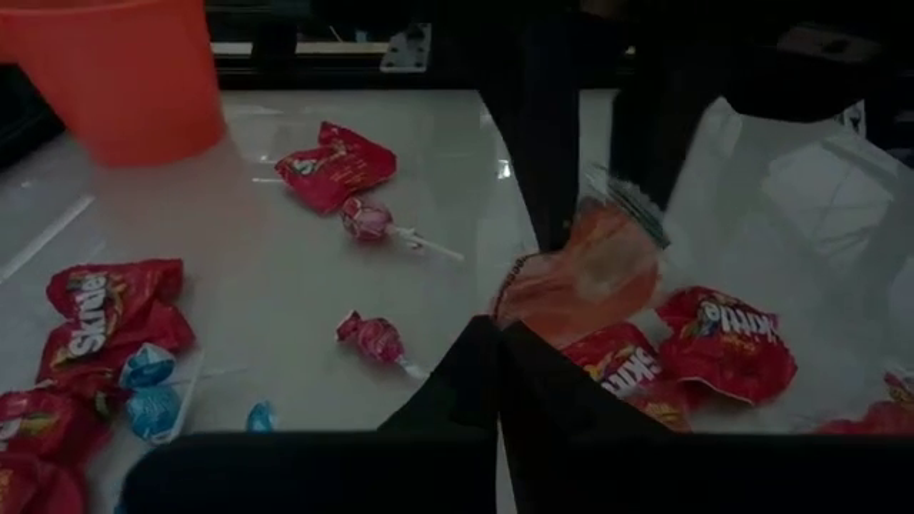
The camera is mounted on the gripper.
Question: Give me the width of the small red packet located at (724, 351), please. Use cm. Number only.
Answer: 6.1

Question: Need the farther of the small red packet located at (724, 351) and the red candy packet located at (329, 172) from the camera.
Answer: red candy packet

